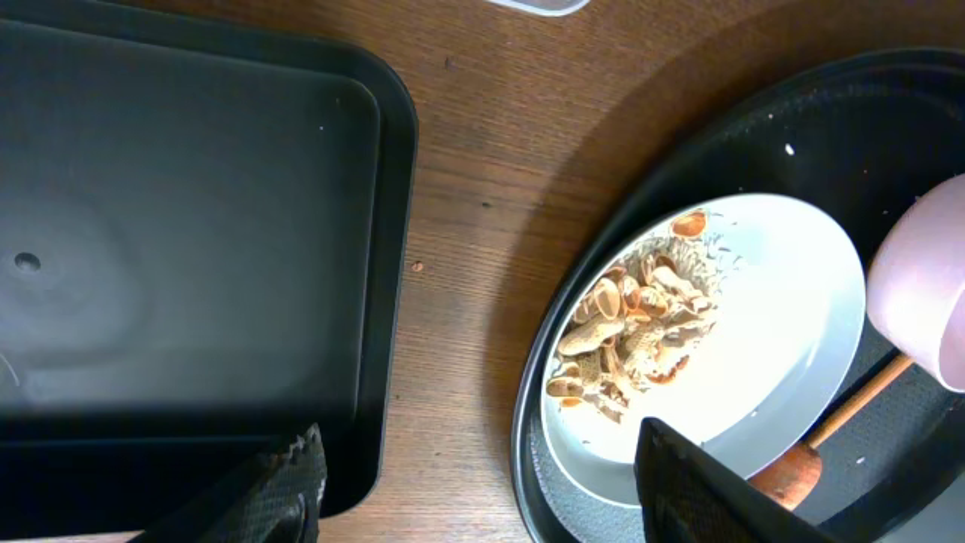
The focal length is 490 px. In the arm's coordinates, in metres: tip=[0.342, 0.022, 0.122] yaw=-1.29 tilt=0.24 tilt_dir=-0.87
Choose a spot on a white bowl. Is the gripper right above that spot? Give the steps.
White bowl: pixel (748, 394)
Going straight down, the gripper lands at: (417, 244)
Gap right in the image ~ 0.194 m
Gap up in the image ~ -0.104 m
Image right, in the arm's axes = (cos(yaw), sin(yaw)) = (cos(-1.29), sin(-1.29)) = (0.277, -0.961)
Image up, in the arm's axes = (-sin(yaw), cos(yaw)) = (0.961, 0.277)
Move = gap right * image right + gap up * image up = 0.194 * (0.277, -0.961) + (-0.104) * (0.961, 0.277) = (-0.046, -0.215) m
New position = tip + move = (0.342, 0.022) + (-0.046, -0.215) = (0.296, -0.193) m
Length of the move = sqrt((-0.046)**2 + (-0.215)**2) = 0.220 m
Lined up (within 0.02 m)? 0.220 >= 0.02, so no
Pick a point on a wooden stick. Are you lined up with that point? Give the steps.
Wooden stick: pixel (833, 424)
Going straight down, the gripper lands at: (417, 244)
Gap right in the image ~ 0.266 m
Gap up in the image ~ -0.137 m
Image right, in the arm's axes = (cos(yaw), sin(yaw)) = (cos(-1.29), sin(-1.29)) = (0.277, -0.961)
Image up, in the arm's axes = (-sin(yaw), cos(yaw)) = (0.961, 0.277)
Move = gap right * image right + gap up * image up = 0.266 * (0.277, -0.961) + (-0.137) * (0.961, 0.277) = (-0.058, -0.294) m
New position = tip + move = (0.342, 0.022) + (-0.058, -0.294) = (0.284, -0.272) m
Length of the move = sqrt((-0.058)**2 + (-0.294)**2) = 0.300 m
Lined up (within 0.02 m)? 0.300 >= 0.02, so no
